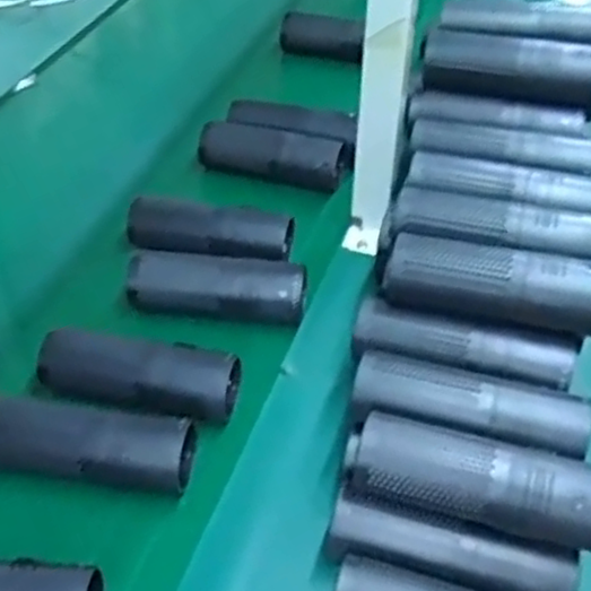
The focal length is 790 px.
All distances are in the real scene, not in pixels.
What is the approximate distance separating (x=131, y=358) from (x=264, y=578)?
0.202m

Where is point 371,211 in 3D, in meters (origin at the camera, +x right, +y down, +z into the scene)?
(0.077, -0.085, 0.801)

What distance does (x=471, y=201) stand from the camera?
63.6cm

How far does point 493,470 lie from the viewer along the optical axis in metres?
0.502

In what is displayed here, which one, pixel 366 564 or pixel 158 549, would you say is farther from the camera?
pixel 158 549

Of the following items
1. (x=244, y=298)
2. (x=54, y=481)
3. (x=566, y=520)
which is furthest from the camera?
(x=244, y=298)

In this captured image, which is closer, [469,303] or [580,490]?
[580,490]

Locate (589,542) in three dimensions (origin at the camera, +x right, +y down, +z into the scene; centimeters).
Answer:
(18.3, 15.4, 49.2)

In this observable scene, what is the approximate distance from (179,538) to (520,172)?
40.0 centimetres

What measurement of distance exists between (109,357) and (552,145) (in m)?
0.428

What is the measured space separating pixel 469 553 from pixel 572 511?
74mm

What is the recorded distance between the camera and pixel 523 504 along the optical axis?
0.494 m

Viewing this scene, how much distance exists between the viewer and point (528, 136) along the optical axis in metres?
0.716

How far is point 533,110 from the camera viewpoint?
0.736 metres

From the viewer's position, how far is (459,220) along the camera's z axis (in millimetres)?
621

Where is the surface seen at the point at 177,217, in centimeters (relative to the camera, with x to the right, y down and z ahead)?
(-11.9, -7.9, 79.8)

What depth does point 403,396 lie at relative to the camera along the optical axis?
0.556 m

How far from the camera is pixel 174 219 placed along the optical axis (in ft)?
2.611

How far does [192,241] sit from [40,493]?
0.284m

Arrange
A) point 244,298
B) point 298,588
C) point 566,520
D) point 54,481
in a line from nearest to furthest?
point 566,520 < point 298,588 < point 54,481 < point 244,298

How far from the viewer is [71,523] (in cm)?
61.5

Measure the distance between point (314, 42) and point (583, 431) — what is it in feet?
2.533

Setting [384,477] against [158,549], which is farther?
[158,549]
